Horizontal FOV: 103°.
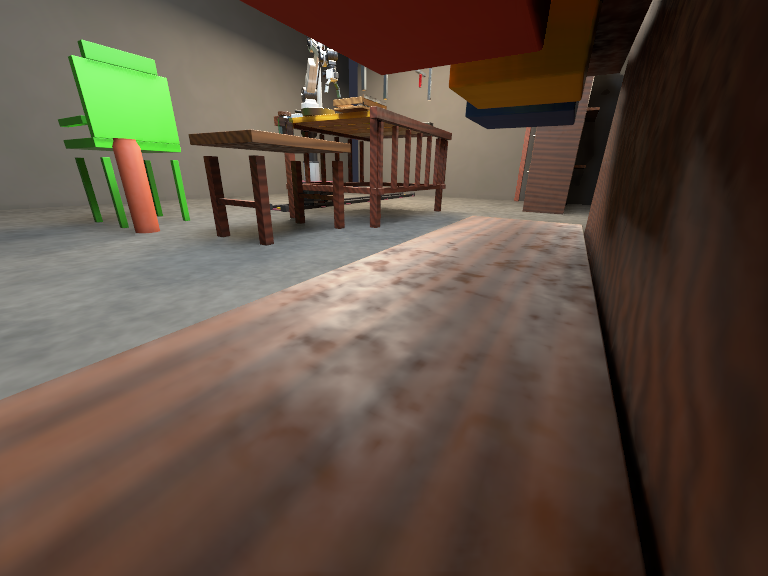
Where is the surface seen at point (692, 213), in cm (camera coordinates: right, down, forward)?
(18.6, -4.5, 18.3)

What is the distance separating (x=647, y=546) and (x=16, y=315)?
123.3cm

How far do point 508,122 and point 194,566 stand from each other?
909mm

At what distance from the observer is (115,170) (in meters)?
3.144

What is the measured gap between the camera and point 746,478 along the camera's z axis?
0.097m

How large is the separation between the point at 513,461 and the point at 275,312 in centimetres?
26.5

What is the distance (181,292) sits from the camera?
0.935m

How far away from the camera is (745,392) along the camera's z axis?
0.106 meters

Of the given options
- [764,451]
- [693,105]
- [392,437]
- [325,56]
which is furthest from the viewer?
[325,56]

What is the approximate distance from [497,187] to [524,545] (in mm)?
5103

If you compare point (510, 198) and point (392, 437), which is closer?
point (392, 437)

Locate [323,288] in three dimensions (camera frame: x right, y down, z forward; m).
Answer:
(-0.081, 0.001, 0.408)

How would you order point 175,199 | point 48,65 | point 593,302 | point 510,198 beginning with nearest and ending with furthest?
point 593,302 < point 48,65 < point 175,199 < point 510,198

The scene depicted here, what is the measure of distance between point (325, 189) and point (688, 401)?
2.284 metres

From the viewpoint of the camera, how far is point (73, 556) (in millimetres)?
122

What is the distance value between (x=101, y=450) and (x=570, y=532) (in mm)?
242

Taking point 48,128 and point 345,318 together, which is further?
point 48,128

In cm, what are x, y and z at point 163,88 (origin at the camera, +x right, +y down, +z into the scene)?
(-139.1, -125.9, 191.5)

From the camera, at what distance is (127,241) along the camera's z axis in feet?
5.135

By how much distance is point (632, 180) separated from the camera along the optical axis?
1.276 ft

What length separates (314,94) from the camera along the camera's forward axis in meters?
2.855

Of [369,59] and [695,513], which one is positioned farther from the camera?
[369,59]

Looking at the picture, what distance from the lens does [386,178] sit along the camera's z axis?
554.4 centimetres
